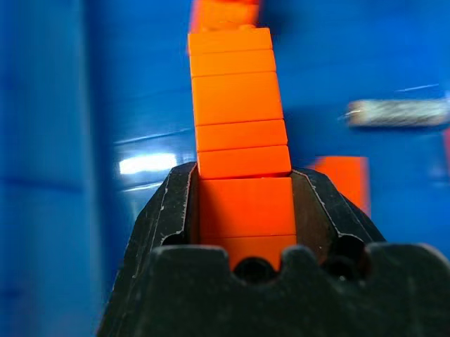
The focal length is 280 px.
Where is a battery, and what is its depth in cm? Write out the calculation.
Location: (366, 112)
Edge pixels: (397, 100), (397, 126)
Apparent size = 126 − 100 = 26 px
Real size ≈ 1.3 cm
Distance from the camera = focal length × real size ÷ apparent size = 280 × 1.3 ÷ 26 = 14.0 cm
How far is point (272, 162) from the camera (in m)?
0.096
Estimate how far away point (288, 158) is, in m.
0.098
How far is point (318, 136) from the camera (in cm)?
14.7
